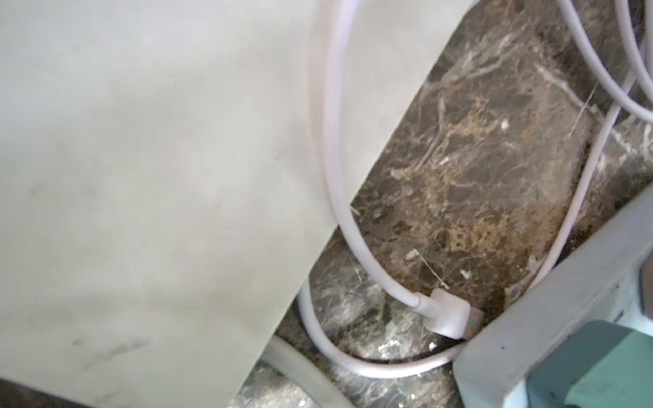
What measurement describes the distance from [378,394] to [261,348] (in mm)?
57

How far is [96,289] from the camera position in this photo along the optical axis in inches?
2.92

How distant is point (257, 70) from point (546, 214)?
0.131 meters

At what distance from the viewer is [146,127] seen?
7.6 centimetres

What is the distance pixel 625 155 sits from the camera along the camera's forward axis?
0.510ft

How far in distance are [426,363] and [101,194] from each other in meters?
0.107

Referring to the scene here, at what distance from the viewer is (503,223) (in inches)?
5.18

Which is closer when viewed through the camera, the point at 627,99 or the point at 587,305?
the point at 587,305

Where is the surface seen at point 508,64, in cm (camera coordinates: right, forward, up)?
(7.0, 12.5, 5.0)

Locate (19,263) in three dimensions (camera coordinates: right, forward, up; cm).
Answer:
(-5.3, 7.1, -1.0)

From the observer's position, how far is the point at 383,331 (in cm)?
11.7

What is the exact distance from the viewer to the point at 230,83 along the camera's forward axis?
8.0 cm

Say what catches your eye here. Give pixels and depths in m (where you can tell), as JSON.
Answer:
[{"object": "white laptop", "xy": [108, 136], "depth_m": 0.074}, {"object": "pale grey power strip", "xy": [562, 295]}]

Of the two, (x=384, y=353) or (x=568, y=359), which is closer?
(x=568, y=359)

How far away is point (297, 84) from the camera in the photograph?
0.278 ft

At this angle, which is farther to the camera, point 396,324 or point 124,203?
point 396,324

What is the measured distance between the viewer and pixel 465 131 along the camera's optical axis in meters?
0.121
